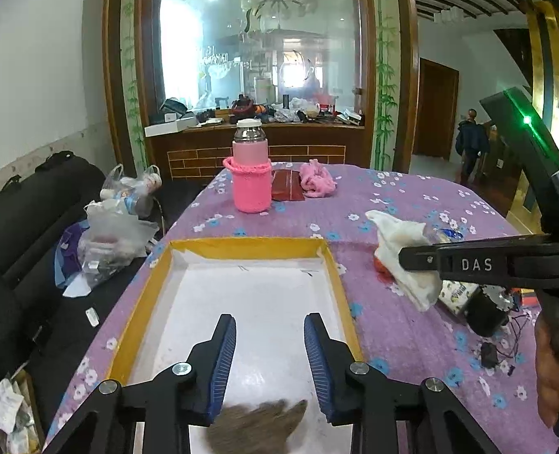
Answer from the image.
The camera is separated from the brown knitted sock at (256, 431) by 17.1 centimeters.
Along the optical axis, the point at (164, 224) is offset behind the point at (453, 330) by 82.8 centimeters.
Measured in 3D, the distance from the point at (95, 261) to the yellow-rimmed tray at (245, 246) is 77.1 centimeters.
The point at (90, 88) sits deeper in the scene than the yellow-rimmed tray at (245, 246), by 74.3 centimeters.
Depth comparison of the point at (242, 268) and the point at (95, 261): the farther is the point at (95, 261).
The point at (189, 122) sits 128.1 centimeters from the camera.
